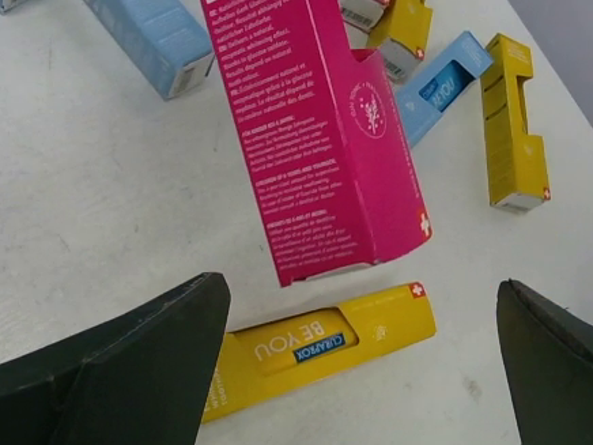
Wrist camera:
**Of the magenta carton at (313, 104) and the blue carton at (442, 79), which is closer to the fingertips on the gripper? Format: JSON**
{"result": "magenta carton"}

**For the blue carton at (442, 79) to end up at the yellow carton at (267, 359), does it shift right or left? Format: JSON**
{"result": "left"}

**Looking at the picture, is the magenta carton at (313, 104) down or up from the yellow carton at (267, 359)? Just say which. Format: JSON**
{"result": "up"}

